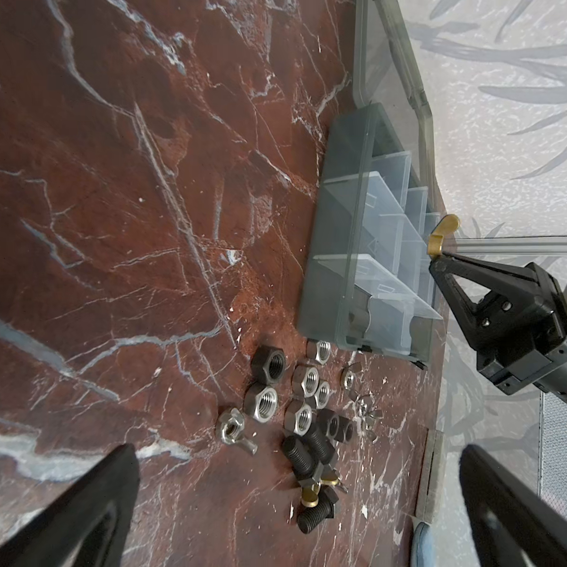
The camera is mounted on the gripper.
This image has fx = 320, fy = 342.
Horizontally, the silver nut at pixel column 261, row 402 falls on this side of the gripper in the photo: left
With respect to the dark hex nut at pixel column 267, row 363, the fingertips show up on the right side of the frame.
